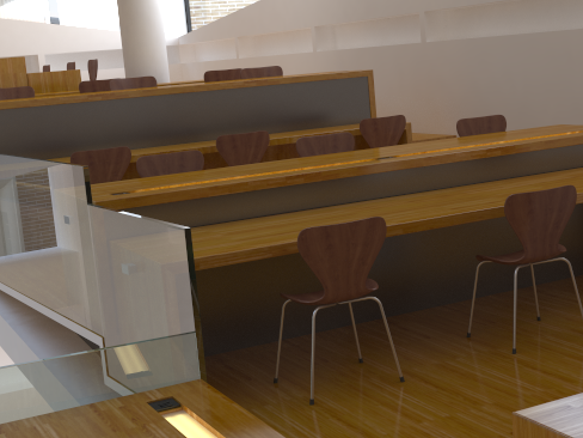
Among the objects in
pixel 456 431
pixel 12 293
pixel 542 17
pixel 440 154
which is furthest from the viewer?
pixel 542 17

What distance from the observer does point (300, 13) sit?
11.3m

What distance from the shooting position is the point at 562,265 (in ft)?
19.0

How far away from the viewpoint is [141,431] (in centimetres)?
336

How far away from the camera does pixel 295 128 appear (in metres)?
8.21

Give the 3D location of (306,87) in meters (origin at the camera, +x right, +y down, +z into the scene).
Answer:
(0.12, -1.01, 8.21)

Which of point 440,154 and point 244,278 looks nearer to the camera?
point 244,278

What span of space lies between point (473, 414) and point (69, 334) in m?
2.90

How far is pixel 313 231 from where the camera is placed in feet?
13.4

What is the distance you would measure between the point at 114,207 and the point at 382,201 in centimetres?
130

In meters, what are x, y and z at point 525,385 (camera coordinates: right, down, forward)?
(0.91, 0.65, 4.09)

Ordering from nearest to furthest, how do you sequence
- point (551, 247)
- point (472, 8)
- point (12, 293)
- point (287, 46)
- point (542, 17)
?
point (551, 247) → point (12, 293) → point (542, 17) → point (472, 8) → point (287, 46)

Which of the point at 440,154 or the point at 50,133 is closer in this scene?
the point at 440,154

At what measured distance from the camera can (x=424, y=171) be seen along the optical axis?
544 centimetres

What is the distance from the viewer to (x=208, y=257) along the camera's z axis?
417 cm

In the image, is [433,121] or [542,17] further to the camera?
[433,121]

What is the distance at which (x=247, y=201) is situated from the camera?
506 cm

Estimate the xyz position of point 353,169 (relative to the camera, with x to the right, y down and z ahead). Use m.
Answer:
(0.31, -0.25, 5.26)

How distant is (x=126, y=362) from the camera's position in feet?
12.4

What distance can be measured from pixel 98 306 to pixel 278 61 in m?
7.47

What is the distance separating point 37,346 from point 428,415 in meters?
2.75

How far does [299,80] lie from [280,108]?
0.86 ft

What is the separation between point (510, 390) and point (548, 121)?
3.97 metres
